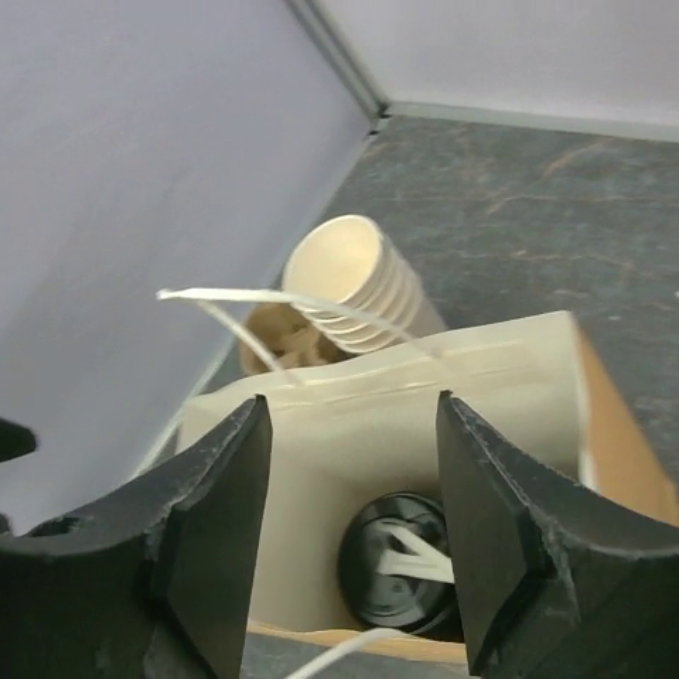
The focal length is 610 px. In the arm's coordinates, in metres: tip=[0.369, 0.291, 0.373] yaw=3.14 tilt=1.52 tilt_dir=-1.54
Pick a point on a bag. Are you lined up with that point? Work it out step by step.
Bag: pixel (518, 367)
Where the gripper would land if lowered vertically: (643, 637)
Gap right in the image ≈ 0.011 m (measured parallel to the ground, though from here the point appears left of the landing spot)
Gap up in the image ≈ 0.076 m
Image right, in the arm's axes = (cos(yaw), sin(yaw)) = (cos(3.14), sin(3.14)) = (-1.000, 0.002)
Image up, in the arm's axes = (-sin(yaw), cos(yaw)) = (-0.002, -1.000)
Move = gap right × image right + gap up × image up = 0.011 × (-1.000, 0.002) + 0.076 × (-0.002, -1.000) = (-0.011, -0.076) m
Goal = tip + move = (0.369, 0.291) + (-0.011, -0.076) = (0.358, 0.215) m
Length of the move = √((-0.011)² + (-0.076)²) = 0.077 m
Lined up (within 0.02 m)? 0.077 ≥ 0.02, so no
